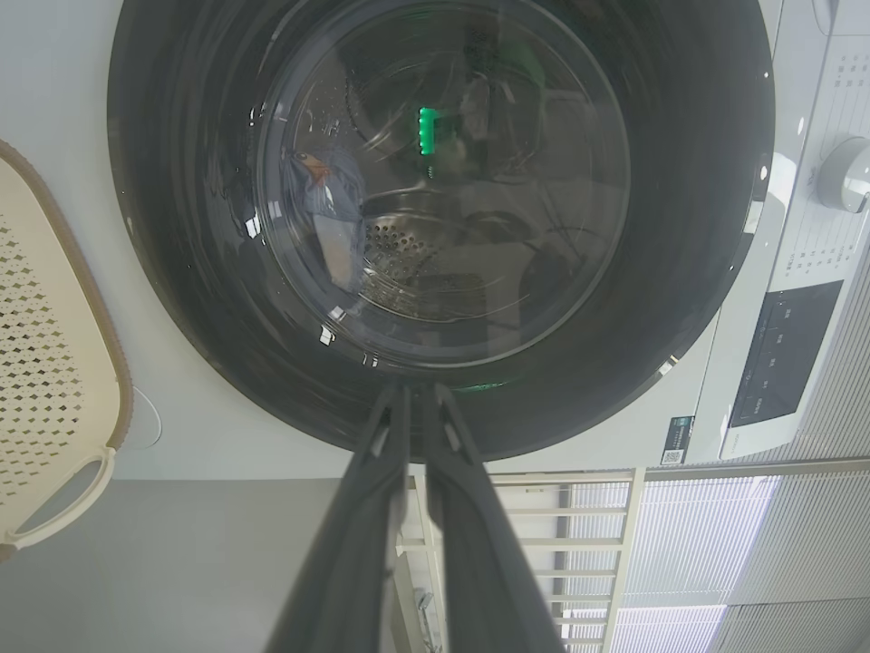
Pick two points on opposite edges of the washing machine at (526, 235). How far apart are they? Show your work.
Real span ≈ 56.4 cm
Edges: (130, 235), (865, 235)
Span in pixels = 865 - 130 = 735 px
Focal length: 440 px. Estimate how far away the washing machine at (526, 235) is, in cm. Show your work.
Depth = focal length · real span / span in pixels = 440 · 56.4 / 735 = 33.8 cm
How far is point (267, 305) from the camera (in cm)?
35.8
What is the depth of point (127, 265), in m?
0.371
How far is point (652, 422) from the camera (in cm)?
41.4
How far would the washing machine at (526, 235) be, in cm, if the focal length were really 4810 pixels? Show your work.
Depth = focal length · real span / span in pixels = 4810 · 56.4 / 735 = 369.1 cm
